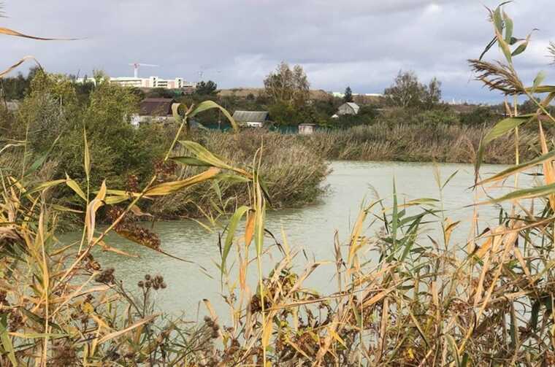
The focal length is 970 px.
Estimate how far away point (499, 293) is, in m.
3.39
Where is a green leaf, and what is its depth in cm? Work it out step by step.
Location: (231, 234)
Edge pixels: (222, 276), (241, 206)
Span in pixels = sqrt((241 - 222)**2 + (276 - 206)**2) = 73 px
True span ~ 24.0 cm
Depth = focal length * true span / span in pixels = 970 * 24.0 / 73 = 318.9 cm
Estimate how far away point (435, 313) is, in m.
3.41
